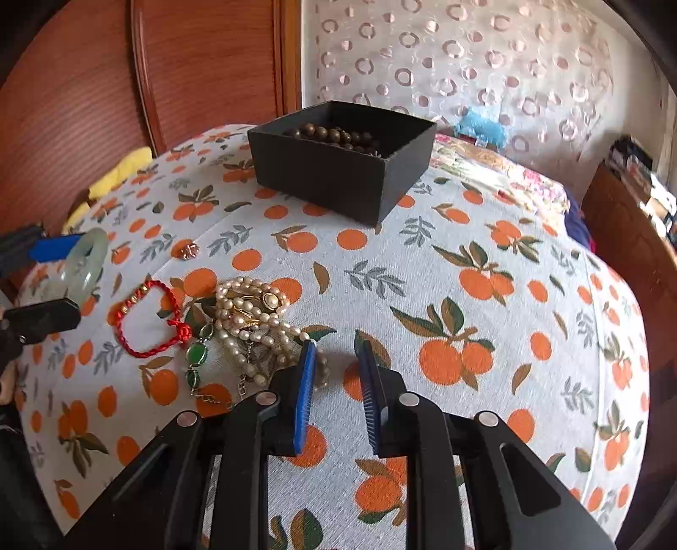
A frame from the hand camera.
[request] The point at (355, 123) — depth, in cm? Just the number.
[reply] 24.8
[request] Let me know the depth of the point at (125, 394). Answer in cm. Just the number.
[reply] 10.6
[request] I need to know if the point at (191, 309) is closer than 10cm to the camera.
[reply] No
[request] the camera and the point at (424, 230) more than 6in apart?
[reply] Yes
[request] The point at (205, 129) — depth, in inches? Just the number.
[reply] 31.4
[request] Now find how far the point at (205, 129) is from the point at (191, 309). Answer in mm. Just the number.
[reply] 1002
